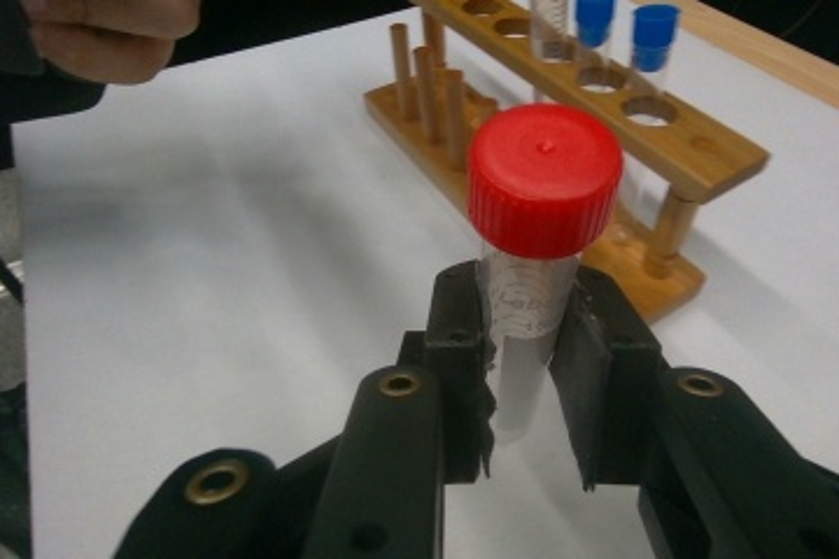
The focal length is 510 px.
Assuming the blue cap at (593, 29) stays put, should the red cap at (544, 166) be carried down or up in the picture to reach it?
up
To get to the blue cap at (593, 29) in this view, which way must the wooden rack at (427, 108) slide, left or right?
right
Depth check: is the red cap at (544, 166) closer to or farther from the camera than the wooden rack at (427, 108) is? Answer closer or farther.
closer
With respect to the camera, is the red cap at (544, 166) moved farther or closer when it's brought to the blue cap at (593, 29)?
farther
